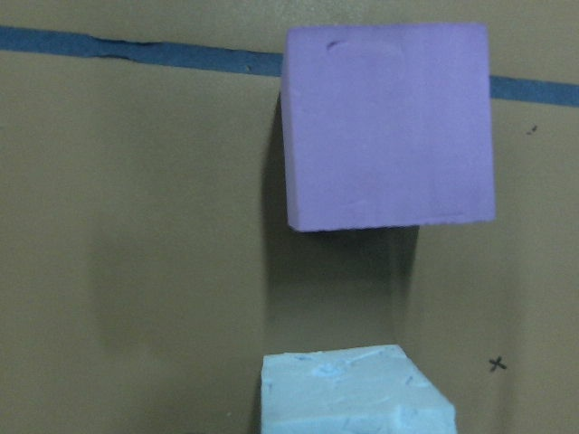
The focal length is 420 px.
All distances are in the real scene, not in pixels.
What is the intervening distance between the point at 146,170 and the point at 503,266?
163 millimetres

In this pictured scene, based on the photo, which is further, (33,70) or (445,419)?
(33,70)

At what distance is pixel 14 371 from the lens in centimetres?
17.5

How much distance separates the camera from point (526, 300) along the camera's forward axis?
0.189 m

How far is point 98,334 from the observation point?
17.7 centimetres

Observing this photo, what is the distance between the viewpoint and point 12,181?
17.3 cm

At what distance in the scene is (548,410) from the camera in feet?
0.625

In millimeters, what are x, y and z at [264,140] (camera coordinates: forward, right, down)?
(180, -11, -32)

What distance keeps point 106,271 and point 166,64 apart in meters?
0.091

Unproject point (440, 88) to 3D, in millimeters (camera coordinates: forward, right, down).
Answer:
(124, 44, -38)

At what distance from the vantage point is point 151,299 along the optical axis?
17.8 centimetres

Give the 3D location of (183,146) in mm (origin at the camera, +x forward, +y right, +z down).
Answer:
(178, -46, -30)

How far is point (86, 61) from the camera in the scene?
17.4cm

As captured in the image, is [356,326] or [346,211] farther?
[356,326]

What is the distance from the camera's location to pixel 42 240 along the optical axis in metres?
0.175

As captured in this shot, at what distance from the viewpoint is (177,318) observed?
17.9 cm

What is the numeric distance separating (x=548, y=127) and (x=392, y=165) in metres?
0.111

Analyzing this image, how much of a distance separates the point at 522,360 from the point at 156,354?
0.535 feet

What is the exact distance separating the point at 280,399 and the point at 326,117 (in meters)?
0.092

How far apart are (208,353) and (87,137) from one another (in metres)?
0.105
